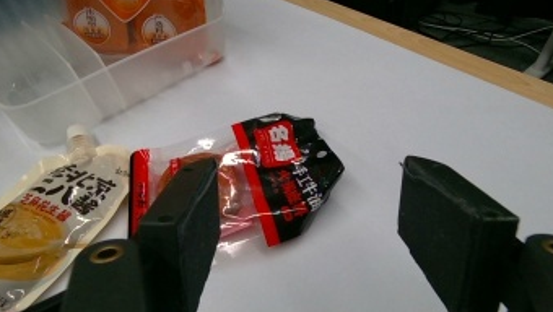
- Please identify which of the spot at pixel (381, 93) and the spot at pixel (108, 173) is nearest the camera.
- The spot at pixel (108, 173).
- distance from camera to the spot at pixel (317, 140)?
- 0.279 m.
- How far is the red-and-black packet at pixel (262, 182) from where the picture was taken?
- 0.251 m.
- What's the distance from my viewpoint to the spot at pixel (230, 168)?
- 0.259 m.
